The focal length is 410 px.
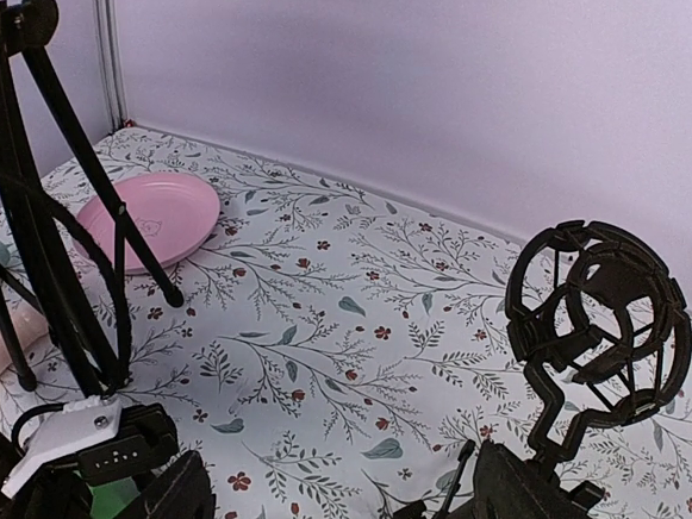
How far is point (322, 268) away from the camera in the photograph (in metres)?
0.463

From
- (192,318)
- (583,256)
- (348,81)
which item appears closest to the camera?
(583,256)

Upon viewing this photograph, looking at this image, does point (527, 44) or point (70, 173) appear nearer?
point (527, 44)

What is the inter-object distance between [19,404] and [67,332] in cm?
21.3

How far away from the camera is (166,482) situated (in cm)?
7.3

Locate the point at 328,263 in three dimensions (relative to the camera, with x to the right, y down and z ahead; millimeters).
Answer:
(-21, 5, 470)

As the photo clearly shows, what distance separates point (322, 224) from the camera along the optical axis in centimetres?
52.4

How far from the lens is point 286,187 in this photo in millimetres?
579

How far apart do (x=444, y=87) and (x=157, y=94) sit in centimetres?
52.3

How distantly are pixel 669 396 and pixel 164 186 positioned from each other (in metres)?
0.581

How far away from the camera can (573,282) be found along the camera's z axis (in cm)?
14.7

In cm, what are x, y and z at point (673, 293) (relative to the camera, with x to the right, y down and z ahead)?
(14.4, 1.4, 13.8)

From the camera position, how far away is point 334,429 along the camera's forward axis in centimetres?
32.2

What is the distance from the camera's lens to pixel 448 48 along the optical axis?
1.475 ft

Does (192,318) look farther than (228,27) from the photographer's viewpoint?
No

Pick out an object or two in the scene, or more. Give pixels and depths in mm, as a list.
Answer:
- stand legs (39, 195): 159 mm

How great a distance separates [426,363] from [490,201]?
0.927 feet

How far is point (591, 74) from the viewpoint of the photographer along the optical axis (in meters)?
0.395
